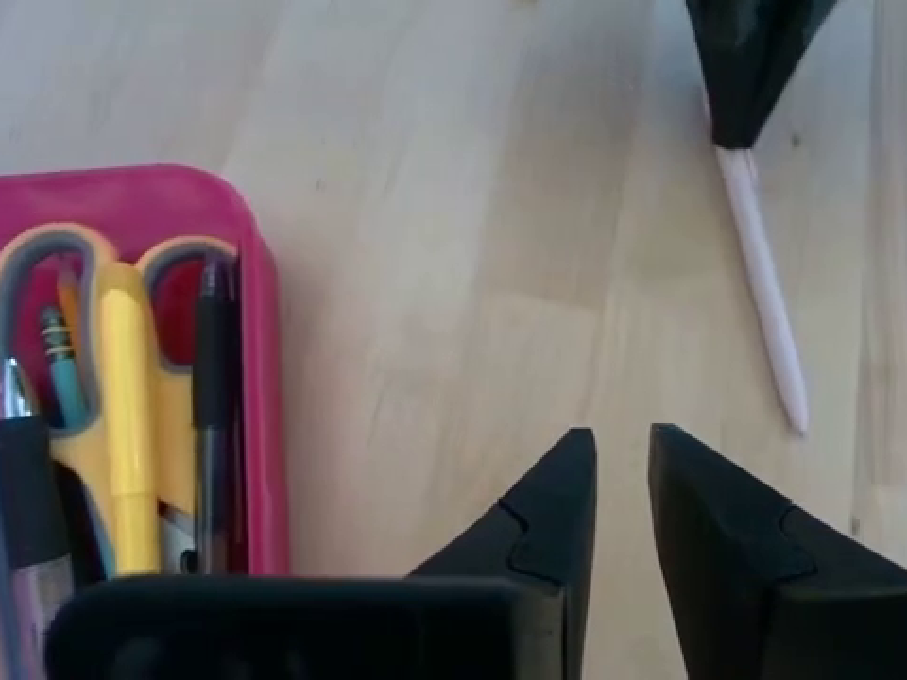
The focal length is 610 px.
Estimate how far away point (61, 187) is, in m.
0.180
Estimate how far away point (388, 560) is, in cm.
18.5
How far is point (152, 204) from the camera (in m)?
0.185
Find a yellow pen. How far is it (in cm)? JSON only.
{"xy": [125, 305], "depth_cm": 16.9}
